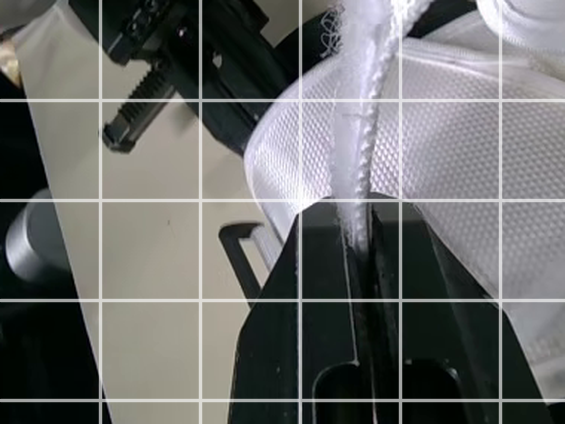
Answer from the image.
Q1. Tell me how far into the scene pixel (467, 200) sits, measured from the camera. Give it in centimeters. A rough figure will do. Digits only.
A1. 12

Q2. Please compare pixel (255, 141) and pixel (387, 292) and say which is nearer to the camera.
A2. pixel (387, 292)

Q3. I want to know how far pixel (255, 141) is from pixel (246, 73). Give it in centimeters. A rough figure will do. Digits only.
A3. 4

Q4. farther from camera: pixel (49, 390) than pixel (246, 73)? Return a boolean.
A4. True

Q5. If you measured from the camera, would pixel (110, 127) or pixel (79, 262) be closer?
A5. pixel (110, 127)

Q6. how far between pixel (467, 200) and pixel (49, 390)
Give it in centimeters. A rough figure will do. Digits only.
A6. 36

